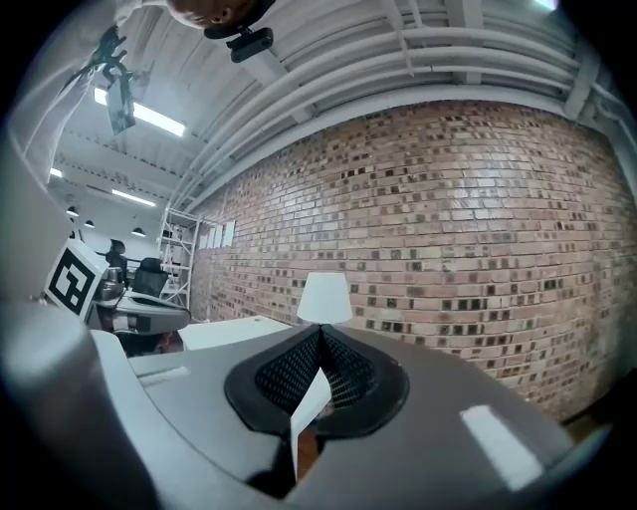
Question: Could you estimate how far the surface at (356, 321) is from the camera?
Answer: Somewhere near 74.2 cm.

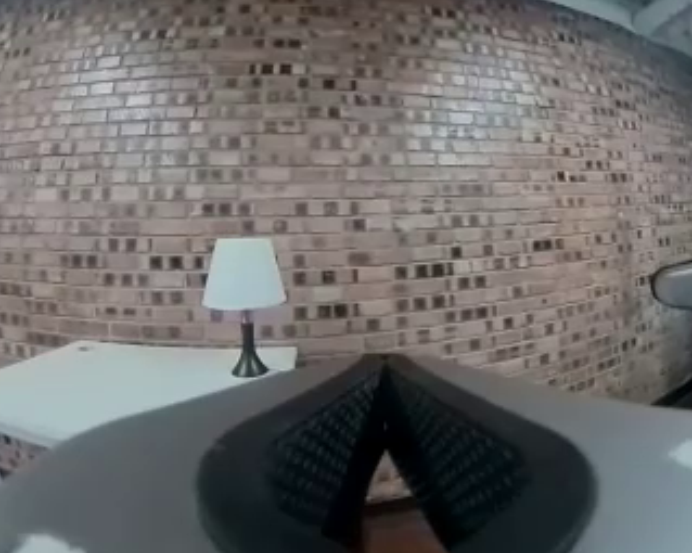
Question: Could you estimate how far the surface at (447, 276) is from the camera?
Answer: Somewhere near 120.8 cm.

